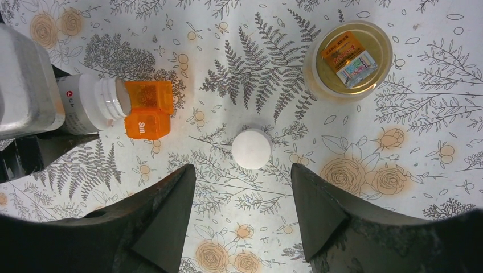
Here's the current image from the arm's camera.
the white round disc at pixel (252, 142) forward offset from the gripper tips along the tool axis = 0.07 m
